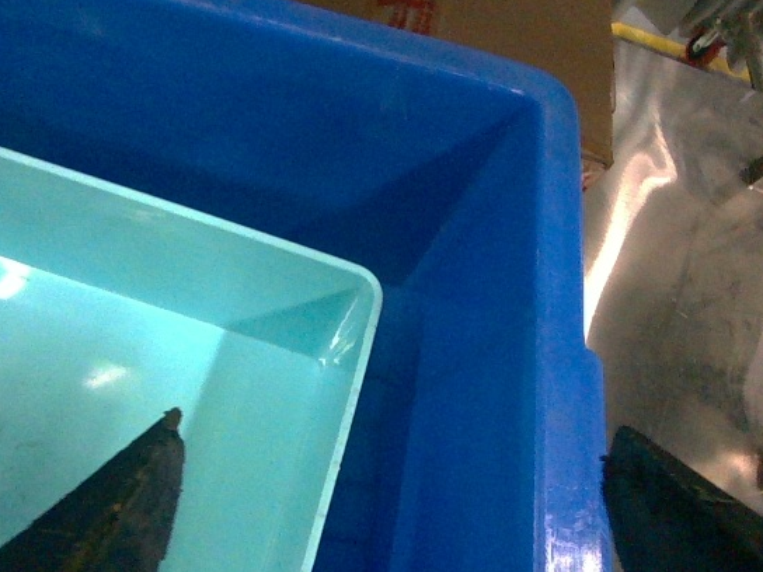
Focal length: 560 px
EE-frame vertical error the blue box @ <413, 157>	Up by 0.6 centimetres
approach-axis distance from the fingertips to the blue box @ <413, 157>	17.0 centimetres
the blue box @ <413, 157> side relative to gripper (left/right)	Right
